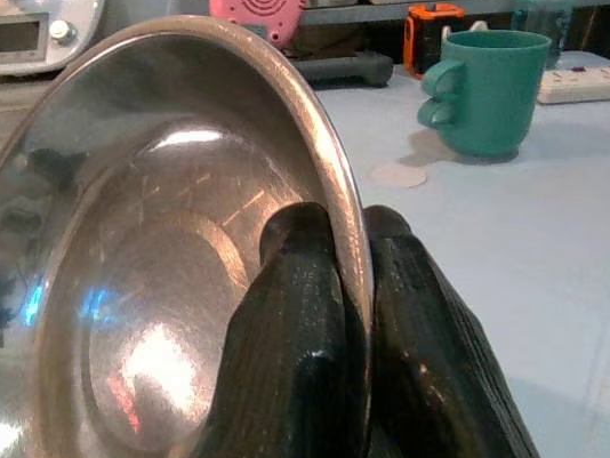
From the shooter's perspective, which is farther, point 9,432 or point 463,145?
point 463,145

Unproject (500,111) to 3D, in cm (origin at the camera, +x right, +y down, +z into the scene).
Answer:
(15.4, -9.3, 36.5)

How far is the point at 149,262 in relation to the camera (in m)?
0.157

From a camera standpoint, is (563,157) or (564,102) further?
(564,102)

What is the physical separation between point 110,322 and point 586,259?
0.827 feet

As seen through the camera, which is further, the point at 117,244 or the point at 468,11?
the point at 468,11

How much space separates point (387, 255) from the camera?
0.245 feet

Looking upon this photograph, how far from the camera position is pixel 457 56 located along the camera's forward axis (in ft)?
1.181

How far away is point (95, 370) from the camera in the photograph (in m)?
0.162

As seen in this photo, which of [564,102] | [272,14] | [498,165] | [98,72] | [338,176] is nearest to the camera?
[338,176]

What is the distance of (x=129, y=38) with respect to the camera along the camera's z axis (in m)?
0.123

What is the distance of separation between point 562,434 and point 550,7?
594 mm

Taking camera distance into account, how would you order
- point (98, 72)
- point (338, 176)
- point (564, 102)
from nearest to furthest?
1. point (338, 176)
2. point (98, 72)
3. point (564, 102)

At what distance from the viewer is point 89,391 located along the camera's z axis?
161 mm

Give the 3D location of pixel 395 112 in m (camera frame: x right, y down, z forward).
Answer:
(0.098, -0.127, 0.503)

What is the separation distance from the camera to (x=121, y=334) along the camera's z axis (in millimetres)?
158

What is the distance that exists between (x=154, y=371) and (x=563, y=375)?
6.60 inches

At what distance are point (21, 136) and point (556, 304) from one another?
0.817 feet

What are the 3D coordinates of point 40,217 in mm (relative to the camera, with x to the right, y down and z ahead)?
(-98, -4, 170)

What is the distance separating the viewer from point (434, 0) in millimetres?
649

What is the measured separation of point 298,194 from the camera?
0.124 meters

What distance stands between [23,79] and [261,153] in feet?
2.587
